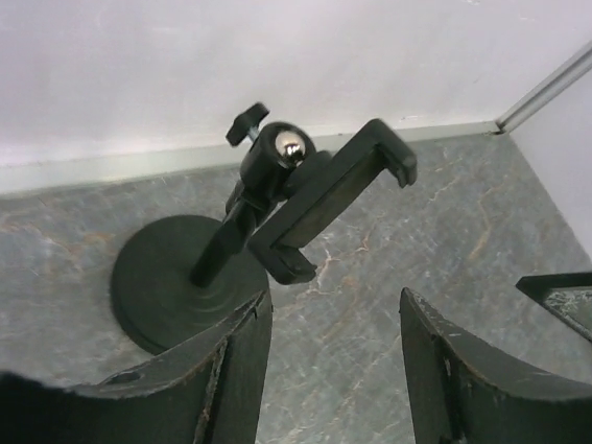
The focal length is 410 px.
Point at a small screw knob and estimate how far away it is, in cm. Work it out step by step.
Position in the image: (244, 126)
Edge pixels: (236, 146), (258, 103)
Apparent size = √((258 - 236)² + (146 - 103)²) = 48 px
Physical size ≈ 2.2 cm
Distance = focal length · physical size / apparent size = 410 · 2.2 / 48 = 18.8 cm
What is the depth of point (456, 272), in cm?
47.3
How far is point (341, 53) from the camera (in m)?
0.365
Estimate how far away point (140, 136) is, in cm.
33.2
